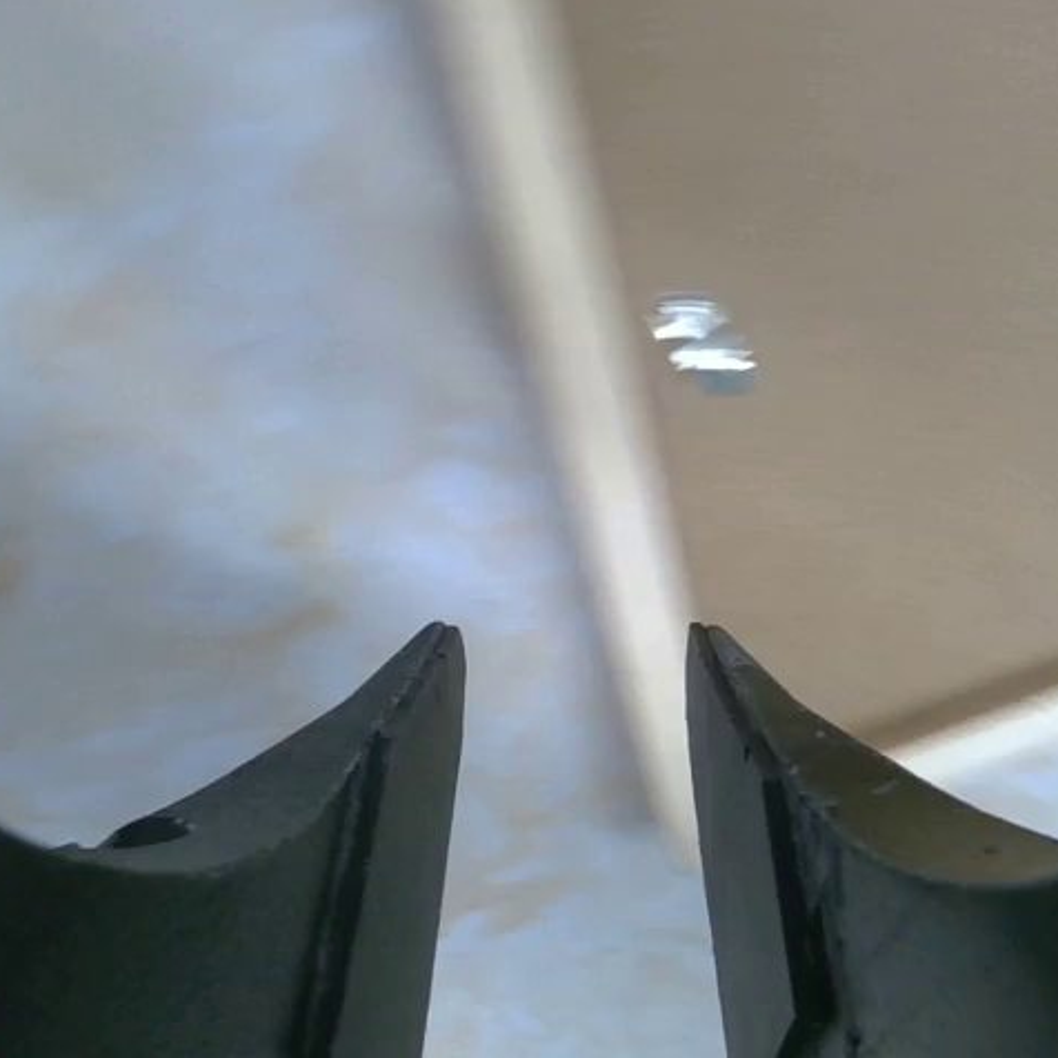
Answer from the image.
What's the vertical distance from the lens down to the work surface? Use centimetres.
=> 19.1 cm
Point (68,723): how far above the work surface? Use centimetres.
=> 0.0 cm
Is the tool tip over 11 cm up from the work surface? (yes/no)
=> no
